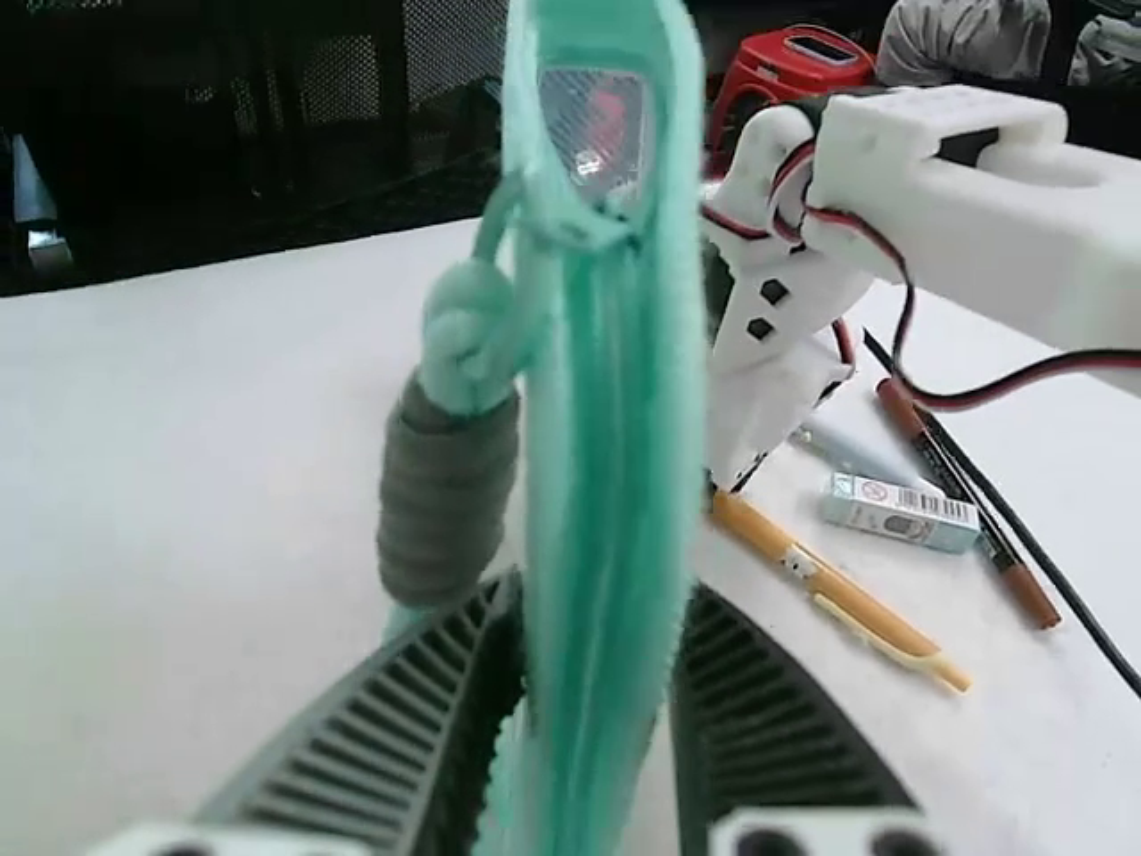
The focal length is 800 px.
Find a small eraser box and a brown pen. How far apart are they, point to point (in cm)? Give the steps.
Small eraser box: pixel (901, 509), depth ≈ 33.3 cm
Brown pen: pixel (1027, 591), depth ≈ 31.5 cm
Offset across the image ≈ 5.2 cm
Depth offset = 33.3 − 31.5 = 1.8 cm
Straight-line distance = √(offset across the image² + depth offset²) = √(5.2² + 1.8²) = 5.5 cm
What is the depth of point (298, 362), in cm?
38.4
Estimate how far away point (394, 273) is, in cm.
43.3
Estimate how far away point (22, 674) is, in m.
0.273
